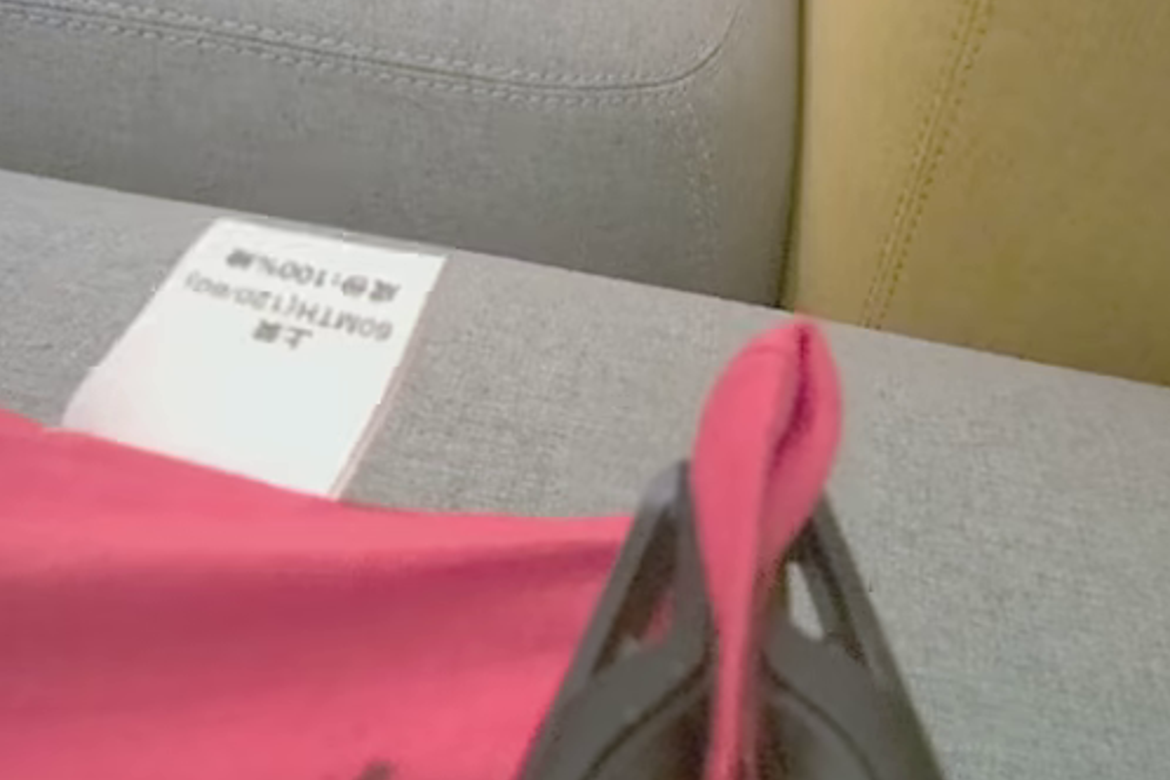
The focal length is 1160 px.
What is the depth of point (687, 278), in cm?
45.5
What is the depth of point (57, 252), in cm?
25.8
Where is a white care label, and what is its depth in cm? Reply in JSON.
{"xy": [243, 377], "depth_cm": 23.3}
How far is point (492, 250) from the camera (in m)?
0.430
